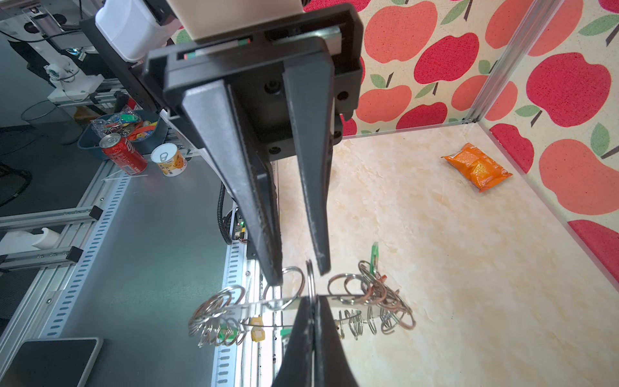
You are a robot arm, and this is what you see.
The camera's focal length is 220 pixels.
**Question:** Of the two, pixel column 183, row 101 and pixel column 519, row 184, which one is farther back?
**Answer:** Pixel column 519, row 184.

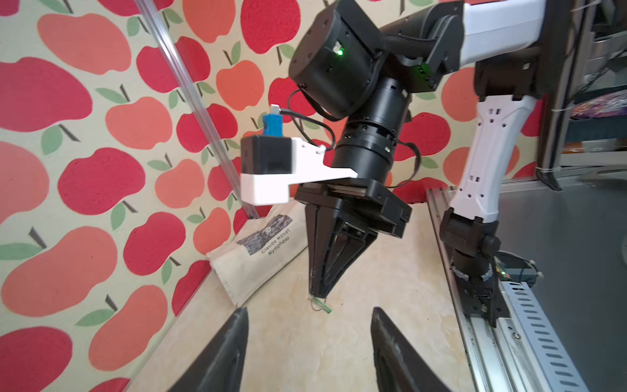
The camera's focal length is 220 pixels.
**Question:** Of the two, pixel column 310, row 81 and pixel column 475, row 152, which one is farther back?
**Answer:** Pixel column 475, row 152.

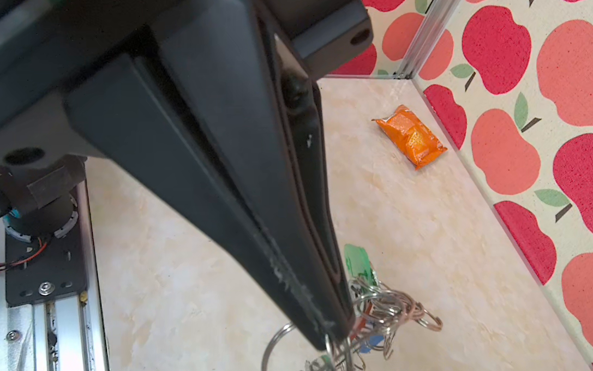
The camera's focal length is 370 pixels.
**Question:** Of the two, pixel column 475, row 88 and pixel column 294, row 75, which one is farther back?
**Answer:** Pixel column 475, row 88.

